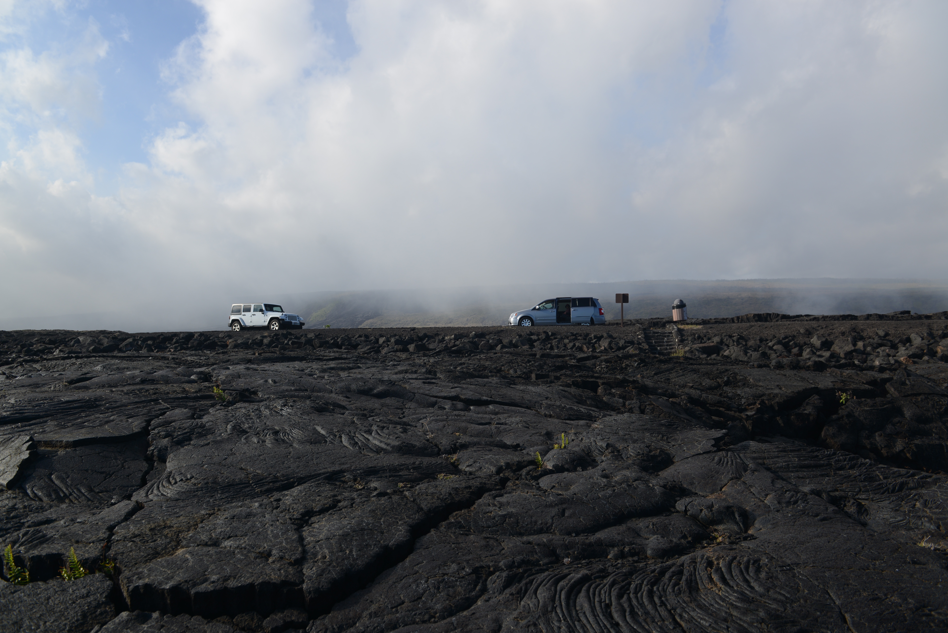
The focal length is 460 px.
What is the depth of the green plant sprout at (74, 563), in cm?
393.8
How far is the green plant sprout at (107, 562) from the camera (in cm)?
395.3
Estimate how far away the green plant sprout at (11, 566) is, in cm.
392.8
